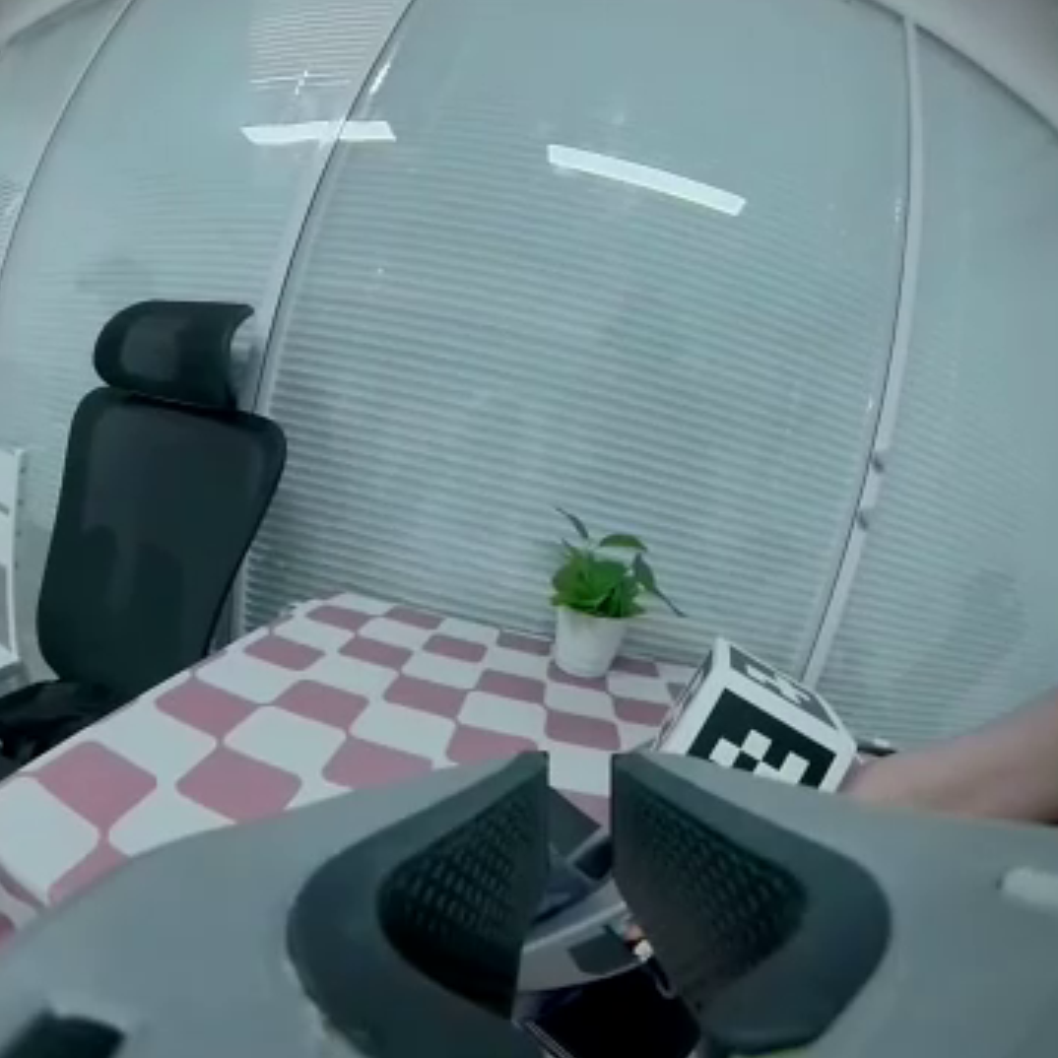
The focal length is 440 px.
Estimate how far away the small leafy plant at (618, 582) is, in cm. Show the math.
Real size ≈ 12.6 cm
Edge pixels: (615, 619), (623, 533)
Apparent size = √((623 − 615)² + (619 − 533)²) = 86 px
Distance = focal length × real size ÷ apparent size = 440 × 12.6 ÷ 86 = 64.5 cm
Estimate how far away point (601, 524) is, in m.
0.73
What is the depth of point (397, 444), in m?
0.70
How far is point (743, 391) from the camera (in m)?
0.71
